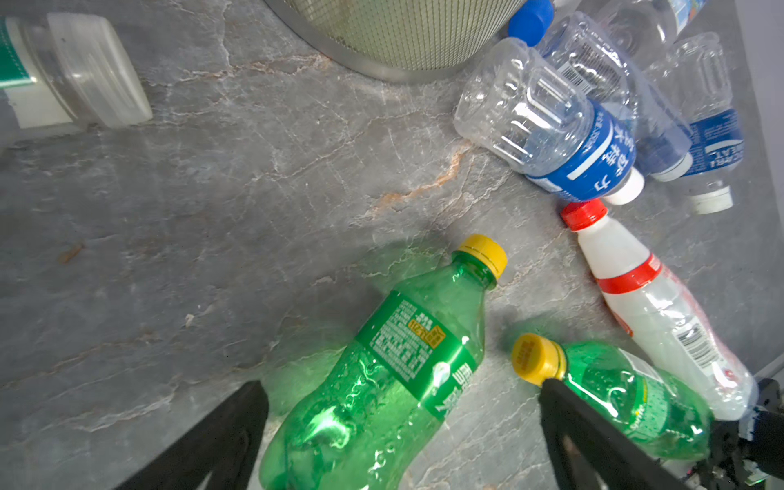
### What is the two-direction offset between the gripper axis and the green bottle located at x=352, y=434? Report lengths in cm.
Go 1.8 cm left and 3.5 cm down.

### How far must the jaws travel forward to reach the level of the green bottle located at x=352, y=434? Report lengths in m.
The green bottle located at x=352, y=434: 0.010 m.

